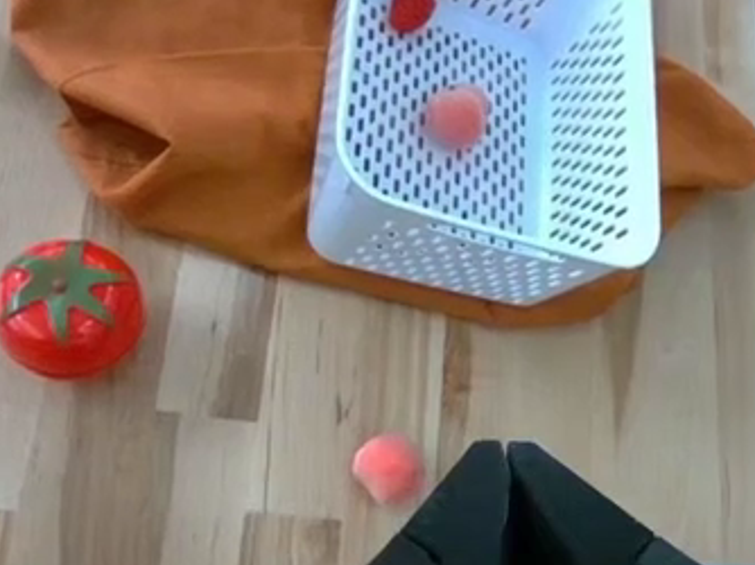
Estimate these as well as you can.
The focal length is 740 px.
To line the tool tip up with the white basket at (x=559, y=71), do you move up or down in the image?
up
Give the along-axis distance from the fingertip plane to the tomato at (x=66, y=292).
16.4 cm
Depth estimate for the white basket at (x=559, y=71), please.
42.3 cm
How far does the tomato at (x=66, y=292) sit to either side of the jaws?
left: 15.3 cm
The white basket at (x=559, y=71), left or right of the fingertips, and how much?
right: 5.2 cm
